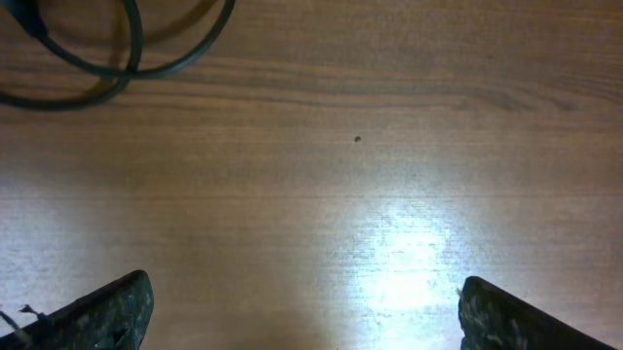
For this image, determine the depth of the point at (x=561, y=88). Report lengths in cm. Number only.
25.0
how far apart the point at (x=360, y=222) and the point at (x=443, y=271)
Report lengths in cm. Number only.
9.7
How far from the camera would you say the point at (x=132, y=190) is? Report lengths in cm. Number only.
23.8
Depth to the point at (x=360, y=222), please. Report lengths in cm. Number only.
26.6
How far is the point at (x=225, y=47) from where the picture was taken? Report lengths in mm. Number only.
215
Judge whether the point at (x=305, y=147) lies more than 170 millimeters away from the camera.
Yes
